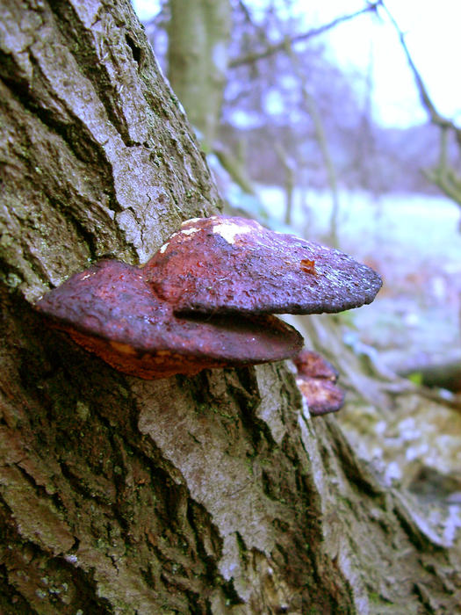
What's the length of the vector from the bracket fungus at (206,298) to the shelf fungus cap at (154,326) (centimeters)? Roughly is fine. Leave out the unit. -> 3
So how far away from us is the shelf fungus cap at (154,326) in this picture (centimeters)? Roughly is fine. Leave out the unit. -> 23
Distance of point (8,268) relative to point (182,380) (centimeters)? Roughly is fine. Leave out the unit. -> 11
